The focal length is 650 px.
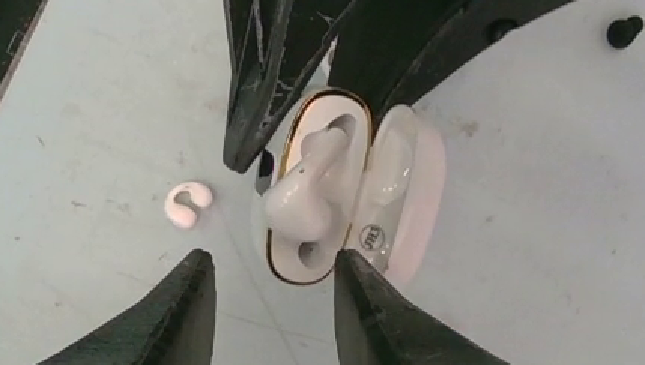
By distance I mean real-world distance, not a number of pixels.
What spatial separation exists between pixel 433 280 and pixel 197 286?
35.8cm

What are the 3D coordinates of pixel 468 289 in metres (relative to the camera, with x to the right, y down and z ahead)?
(0.105, 0.077, 0.478)

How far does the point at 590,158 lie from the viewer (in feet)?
1.619

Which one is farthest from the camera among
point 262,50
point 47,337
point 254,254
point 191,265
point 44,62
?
point 254,254

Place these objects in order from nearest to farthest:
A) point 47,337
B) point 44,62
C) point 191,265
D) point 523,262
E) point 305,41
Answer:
point 191,265, point 305,41, point 44,62, point 47,337, point 523,262

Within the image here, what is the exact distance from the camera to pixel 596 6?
45.6 centimetres

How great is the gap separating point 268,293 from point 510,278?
19.3 cm

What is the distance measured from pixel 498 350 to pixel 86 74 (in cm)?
36.6

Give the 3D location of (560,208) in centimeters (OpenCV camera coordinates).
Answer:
(17.5, 1.9, 49.5)

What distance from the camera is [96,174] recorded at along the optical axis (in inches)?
13.49

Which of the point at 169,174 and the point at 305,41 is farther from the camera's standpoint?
the point at 169,174

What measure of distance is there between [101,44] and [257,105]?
0.189m

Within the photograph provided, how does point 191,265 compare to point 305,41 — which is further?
point 305,41

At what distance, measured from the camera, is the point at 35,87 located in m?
0.317

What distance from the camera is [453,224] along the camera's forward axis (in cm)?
45.6

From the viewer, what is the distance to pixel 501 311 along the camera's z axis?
50.0 cm

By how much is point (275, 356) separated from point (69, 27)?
9.45 inches

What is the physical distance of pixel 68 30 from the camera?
0.317 meters

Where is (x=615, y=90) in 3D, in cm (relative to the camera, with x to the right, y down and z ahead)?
(21.2, -6.7, 48.6)

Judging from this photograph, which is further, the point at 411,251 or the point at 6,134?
the point at 6,134

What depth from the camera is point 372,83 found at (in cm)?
17.7

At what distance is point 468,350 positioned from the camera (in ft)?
0.292

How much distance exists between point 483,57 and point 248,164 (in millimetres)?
280
